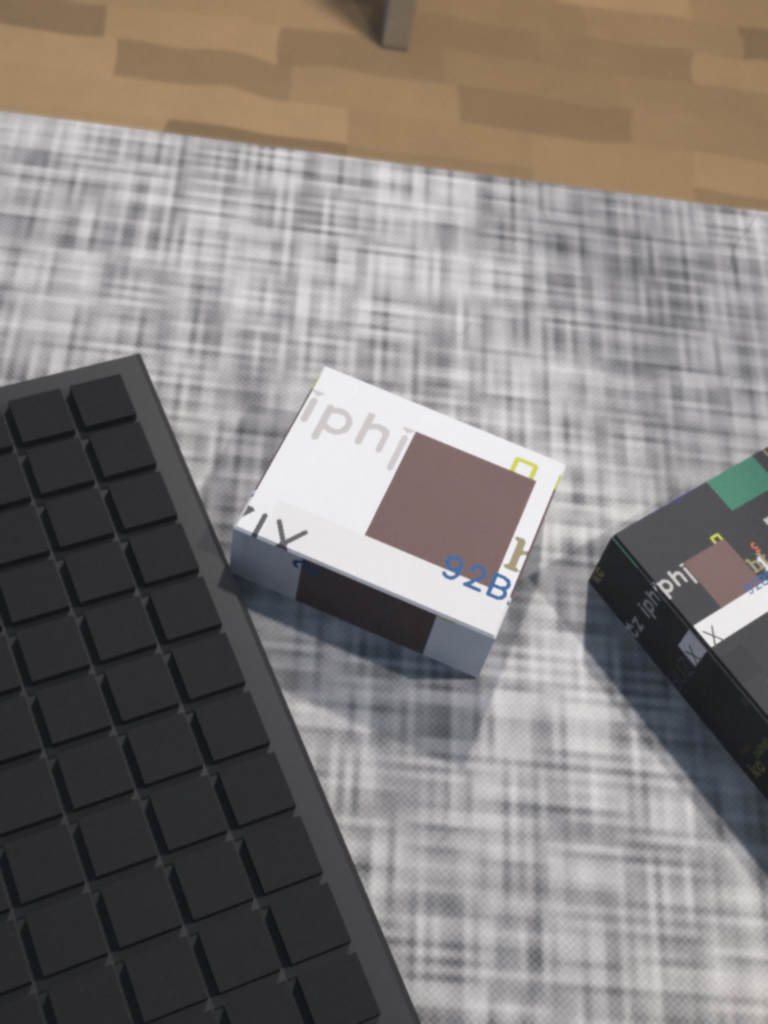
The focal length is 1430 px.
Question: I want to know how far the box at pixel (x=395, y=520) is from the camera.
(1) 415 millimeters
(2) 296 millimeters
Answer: 1

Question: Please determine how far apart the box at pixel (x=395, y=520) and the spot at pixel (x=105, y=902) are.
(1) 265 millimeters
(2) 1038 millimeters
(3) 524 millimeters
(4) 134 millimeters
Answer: 4

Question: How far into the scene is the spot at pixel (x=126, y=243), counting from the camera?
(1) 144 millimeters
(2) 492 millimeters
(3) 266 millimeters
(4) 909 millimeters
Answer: 2

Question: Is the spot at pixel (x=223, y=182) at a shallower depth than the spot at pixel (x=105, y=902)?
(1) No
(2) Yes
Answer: 1

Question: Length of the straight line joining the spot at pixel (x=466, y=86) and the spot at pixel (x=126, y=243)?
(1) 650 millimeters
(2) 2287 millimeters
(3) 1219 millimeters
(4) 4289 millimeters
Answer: 3

